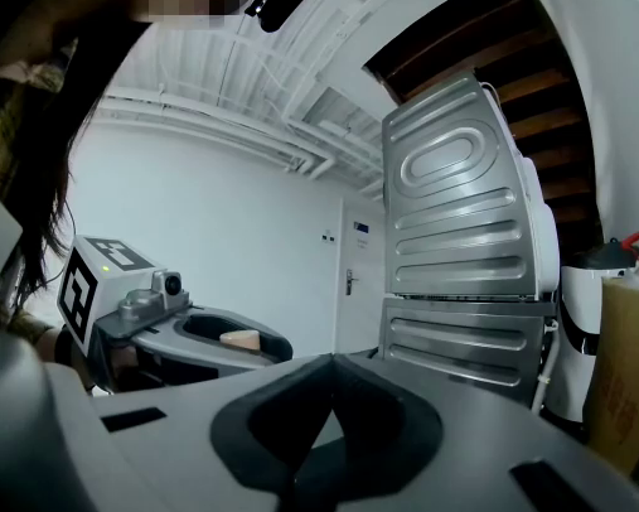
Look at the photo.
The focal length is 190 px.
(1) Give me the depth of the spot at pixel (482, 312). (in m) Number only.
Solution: 0.37
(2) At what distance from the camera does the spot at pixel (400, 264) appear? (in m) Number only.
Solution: 0.61
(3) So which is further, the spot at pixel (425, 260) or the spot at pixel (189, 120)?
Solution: spot at pixel (189, 120)
